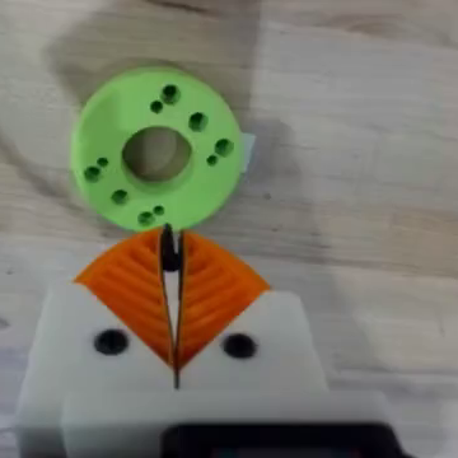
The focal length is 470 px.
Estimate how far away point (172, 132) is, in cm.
25.3
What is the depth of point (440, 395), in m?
0.373
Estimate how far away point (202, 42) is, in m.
0.234
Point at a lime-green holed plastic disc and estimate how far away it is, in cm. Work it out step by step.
Position in the image: (153, 97)
Edges: (71, 149), (242, 149)
Size in pixels = 242 − 71 = 171 px
Actual size ≈ 8.8 cm
Distance from the camera = focal length × actual size ÷ size in pixels = 470 × 8.8 ÷ 171 = 24.2 cm
